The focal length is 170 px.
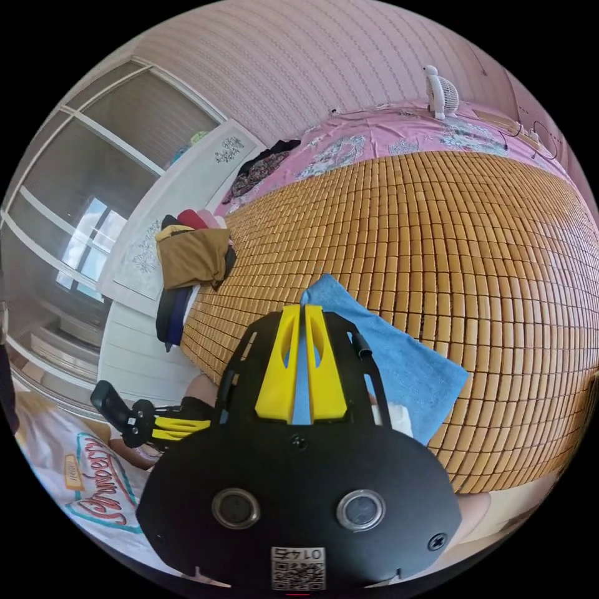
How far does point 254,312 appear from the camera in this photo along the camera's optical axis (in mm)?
507

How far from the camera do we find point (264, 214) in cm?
73.0

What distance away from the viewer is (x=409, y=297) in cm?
29.3

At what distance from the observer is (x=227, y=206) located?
1186 millimetres

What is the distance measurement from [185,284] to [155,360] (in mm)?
1081

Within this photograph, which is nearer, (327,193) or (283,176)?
(327,193)

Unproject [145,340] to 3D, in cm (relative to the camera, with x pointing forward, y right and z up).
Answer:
(109.5, -130.1, -28.7)

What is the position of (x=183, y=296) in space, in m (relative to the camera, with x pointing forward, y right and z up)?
(0.750, -0.588, 0.048)

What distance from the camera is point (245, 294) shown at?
0.57 metres

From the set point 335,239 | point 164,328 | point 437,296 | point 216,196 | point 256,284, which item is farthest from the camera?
point 216,196

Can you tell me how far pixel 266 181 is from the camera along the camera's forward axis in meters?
0.94

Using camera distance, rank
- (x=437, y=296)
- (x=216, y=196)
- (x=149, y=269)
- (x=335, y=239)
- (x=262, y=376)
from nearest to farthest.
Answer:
(x=262, y=376) < (x=437, y=296) < (x=335, y=239) < (x=149, y=269) < (x=216, y=196)

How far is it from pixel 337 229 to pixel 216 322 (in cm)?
52.9

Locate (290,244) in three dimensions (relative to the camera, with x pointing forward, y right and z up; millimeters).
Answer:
(544, -37, 199)

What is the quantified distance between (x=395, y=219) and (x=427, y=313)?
0.25 metres

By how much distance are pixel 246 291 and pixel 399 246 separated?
470 millimetres

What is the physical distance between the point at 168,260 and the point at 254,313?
1.726ft

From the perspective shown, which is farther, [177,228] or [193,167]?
[193,167]

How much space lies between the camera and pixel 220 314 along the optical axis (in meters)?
0.61

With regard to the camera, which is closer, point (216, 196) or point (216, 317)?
point (216, 317)

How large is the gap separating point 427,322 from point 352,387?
0.27 metres

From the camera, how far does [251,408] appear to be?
2.29 inches

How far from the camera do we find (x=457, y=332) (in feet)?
0.72
